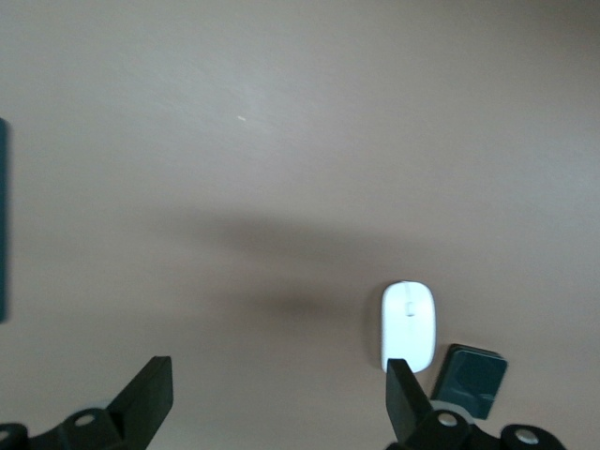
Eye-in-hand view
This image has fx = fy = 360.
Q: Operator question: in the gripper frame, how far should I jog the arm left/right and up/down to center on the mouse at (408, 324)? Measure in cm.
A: 12.6 right and 6.4 down
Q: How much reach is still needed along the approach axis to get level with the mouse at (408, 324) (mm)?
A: 231
